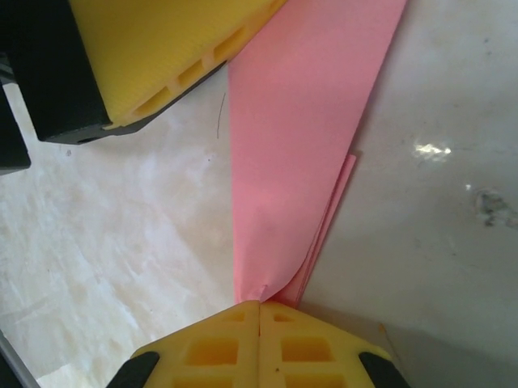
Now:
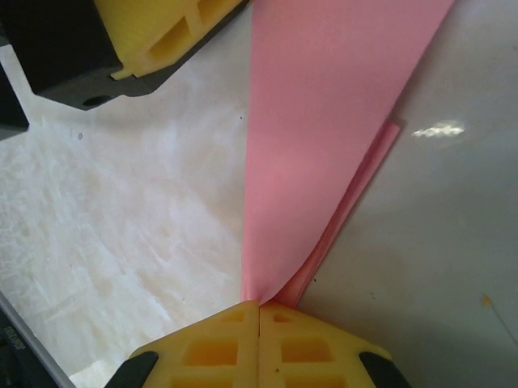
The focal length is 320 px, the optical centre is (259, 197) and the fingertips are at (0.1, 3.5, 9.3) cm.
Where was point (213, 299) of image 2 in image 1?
[177, 312]
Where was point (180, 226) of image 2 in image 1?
[152, 244]
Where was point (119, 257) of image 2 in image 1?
[96, 267]
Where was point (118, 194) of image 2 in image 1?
[100, 210]
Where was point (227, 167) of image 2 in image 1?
[195, 199]
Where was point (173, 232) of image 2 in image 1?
[146, 249]
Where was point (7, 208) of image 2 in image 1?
out of view
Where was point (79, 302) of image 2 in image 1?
[53, 305]
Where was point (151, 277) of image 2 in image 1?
[124, 288]
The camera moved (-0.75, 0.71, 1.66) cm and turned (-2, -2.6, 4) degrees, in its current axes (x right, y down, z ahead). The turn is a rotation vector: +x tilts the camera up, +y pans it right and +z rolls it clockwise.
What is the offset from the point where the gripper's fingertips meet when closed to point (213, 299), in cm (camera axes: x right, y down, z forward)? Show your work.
Match in image 1: (177, 312)
Lens distortion: small, but the parallax is too slight for a reliable depth
Depth: about 10.8 cm
Right of the camera = (x - centre x) * depth / focal length = (213 - 259) * 10.8 / 320 = -1.6 cm
Down from the camera = (y - centre y) * depth / focal length = (299 - 197) * 10.8 / 320 = 3.4 cm
From the fingertips = (right, down, depth) - fingertips = (-1.6, 3.4, 10.8) - (0.1, 3.5, 9.3) = (-1.7, -0.1, 1.5) cm
Would the fingertips close on that exact spot? maybe
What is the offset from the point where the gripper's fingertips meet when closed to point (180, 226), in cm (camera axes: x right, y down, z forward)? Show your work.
Match in image 1: (152, 244)
Lens distortion: small
With the camera's turn undone = (152, 244) rotated by (2, 2.6, -4) degrees = (171, 239)
Shift in y = 239 - 226 = 13 px
Pixels from centre = 239 - 197 = 42 px
Depth = (focal length * move down - pixels from centre * move ahead) / shift = (320 * 0.71 - 42 * 1.66) / 13 = (227.2 - 69.72) / 13 = 157.48 / 13 = 12.1 cm
Right of the camera = (x - centre x) * depth / focal length = (180 - 259) * 12.1 / 320 = -3.0 cm
Down from the camera = (y - centre y) * depth / focal length = (226 - 197) * 12.1 / 320 = 1.1 cm
From the fingertips = (right, down, depth) - fingertips = (-3.0, 1.1, 12.1) - (0.1, 3.5, 9.3) = (-3.1, -2.4, 2.8) cm
Would the fingertips close on that exact spot? no
